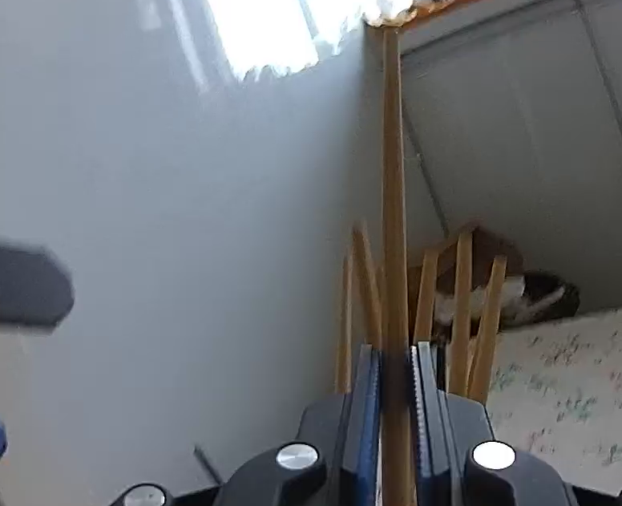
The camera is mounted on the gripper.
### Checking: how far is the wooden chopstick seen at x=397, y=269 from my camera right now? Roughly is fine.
Approx. 13 centimeters

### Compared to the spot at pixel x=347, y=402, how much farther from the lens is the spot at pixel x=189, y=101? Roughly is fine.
Approx. 44 centimeters

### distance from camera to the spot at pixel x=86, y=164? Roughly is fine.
Approx. 42 centimeters

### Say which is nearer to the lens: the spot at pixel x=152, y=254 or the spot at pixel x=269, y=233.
The spot at pixel x=152, y=254

